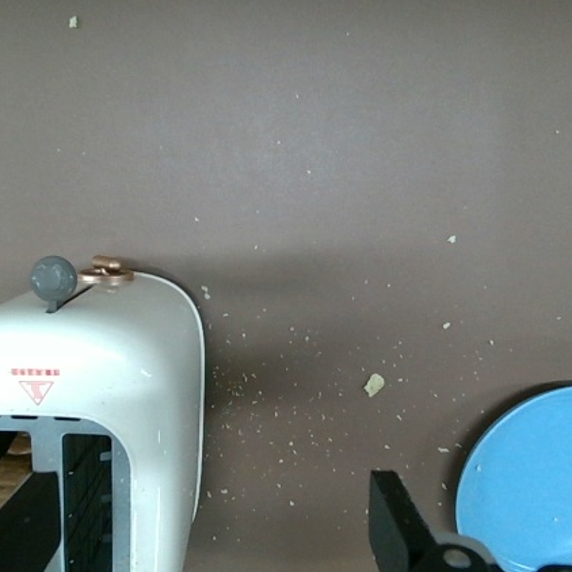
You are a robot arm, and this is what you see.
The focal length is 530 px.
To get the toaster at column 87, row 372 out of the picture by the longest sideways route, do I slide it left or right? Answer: right
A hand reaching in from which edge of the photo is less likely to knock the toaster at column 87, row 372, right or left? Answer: right
